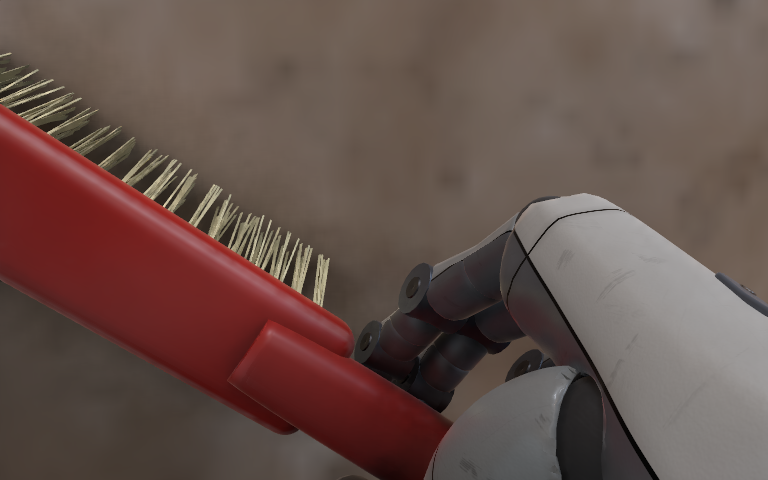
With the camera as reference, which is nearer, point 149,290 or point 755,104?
point 149,290

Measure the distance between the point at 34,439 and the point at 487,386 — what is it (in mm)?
164

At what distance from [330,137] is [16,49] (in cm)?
10.2

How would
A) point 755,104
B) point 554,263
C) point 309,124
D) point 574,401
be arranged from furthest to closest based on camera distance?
point 755,104
point 309,124
point 554,263
point 574,401

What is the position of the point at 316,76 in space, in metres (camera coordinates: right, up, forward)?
(-0.024, 0.057, 0.218)

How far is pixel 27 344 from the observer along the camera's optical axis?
208 millimetres

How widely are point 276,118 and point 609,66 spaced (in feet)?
0.427

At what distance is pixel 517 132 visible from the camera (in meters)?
0.238

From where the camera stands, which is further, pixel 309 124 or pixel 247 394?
pixel 309 124

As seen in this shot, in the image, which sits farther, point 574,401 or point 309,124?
point 309,124

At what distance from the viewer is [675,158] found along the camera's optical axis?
0.255m

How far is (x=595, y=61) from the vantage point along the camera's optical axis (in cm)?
24.2

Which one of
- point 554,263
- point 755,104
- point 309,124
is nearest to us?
point 554,263

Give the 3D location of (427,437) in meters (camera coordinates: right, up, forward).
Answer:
(0.012, -0.053, 0.168)

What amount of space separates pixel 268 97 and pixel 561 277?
0.137 m

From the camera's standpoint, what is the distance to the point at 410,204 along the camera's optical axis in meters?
0.232

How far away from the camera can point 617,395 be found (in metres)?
0.087

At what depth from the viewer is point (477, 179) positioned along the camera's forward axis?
0.237 m

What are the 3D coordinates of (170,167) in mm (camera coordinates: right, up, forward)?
(-69, 24, 204)

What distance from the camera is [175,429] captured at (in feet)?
0.732

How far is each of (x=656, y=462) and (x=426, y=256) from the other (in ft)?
0.532

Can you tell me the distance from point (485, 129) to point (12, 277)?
16.1 cm

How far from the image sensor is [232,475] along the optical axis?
0.230 meters
